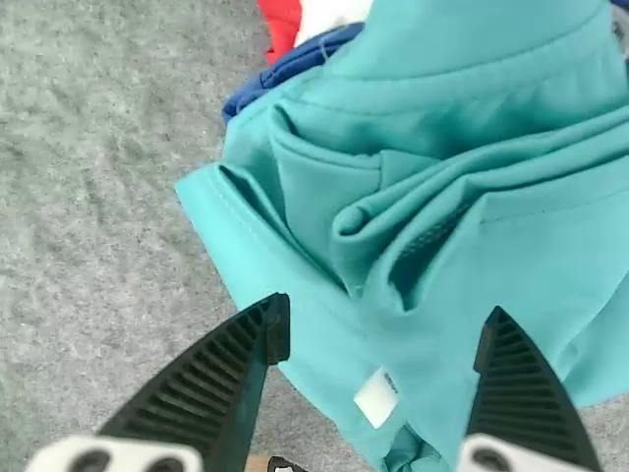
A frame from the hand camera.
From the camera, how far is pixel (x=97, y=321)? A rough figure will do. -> 25cm.
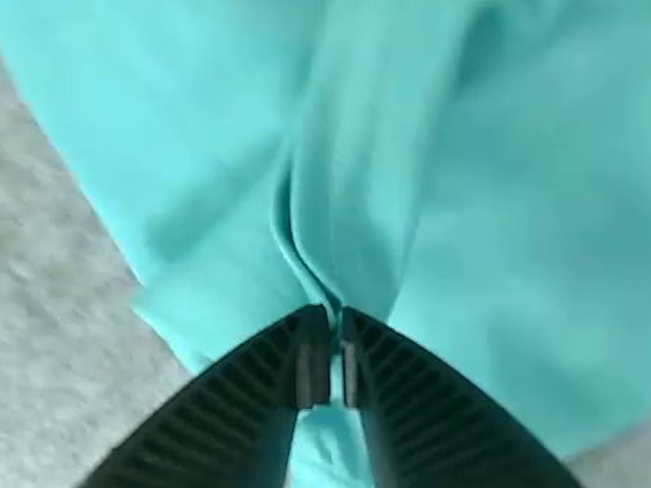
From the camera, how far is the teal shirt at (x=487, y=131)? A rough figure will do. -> 16cm.
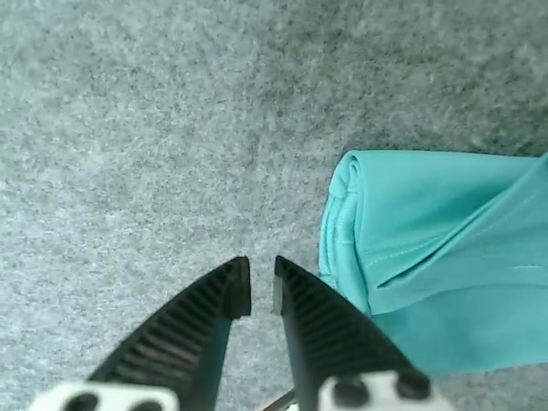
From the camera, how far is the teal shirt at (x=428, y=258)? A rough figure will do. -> 18cm.
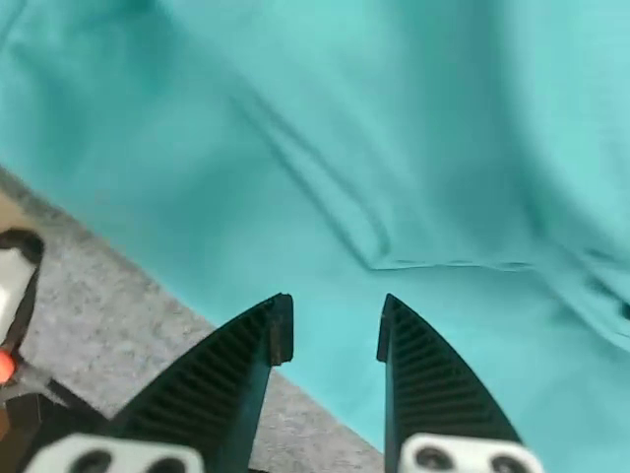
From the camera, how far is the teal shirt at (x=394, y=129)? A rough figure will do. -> 12cm.
